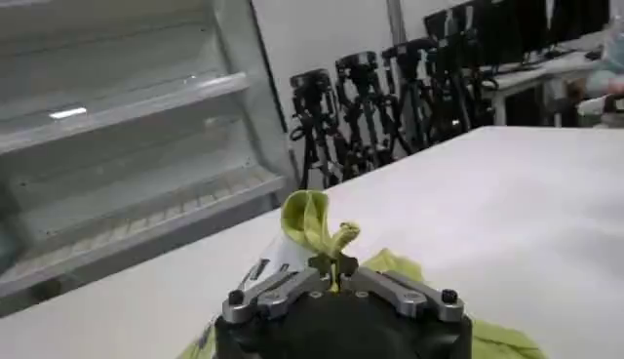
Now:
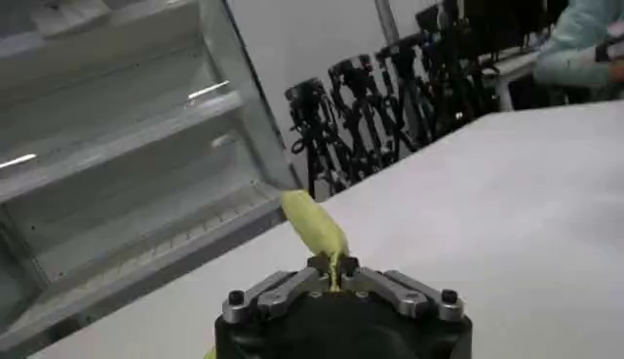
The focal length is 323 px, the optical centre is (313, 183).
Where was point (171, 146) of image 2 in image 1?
[170, 119]
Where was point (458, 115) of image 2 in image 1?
[455, 122]
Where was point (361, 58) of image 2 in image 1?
[368, 54]
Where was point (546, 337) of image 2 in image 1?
[522, 326]
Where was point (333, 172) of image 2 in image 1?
[330, 163]
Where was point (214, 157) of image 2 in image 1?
[211, 135]
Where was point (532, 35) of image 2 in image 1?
[533, 54]
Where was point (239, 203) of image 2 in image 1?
[233, 183]
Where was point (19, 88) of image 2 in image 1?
[19, 40]
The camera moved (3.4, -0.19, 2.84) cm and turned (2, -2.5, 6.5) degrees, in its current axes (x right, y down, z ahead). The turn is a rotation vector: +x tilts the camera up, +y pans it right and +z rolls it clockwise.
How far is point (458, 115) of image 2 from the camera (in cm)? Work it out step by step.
Match in image 1: (455, 122)
Lens distortion: small
Without the rotation = (455, 122) rotated by (-2, 2.5, -6.5) degrees = (464, 116)
Disparity in x = 464 - 458 = 6 px, too small to triangulate
Depth ≈ 136.4 cm
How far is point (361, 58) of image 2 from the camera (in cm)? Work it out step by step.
Match in image 1: (368, 54)
Lens distortion: small
Without the rotation = (368, 54) rotated by (-2, 2.5, -6.5) degrees = (367, 60)
Disparity in x = 367 - 361 = 6 px, too small to triangulate
Depth ≈ 139.9 cm
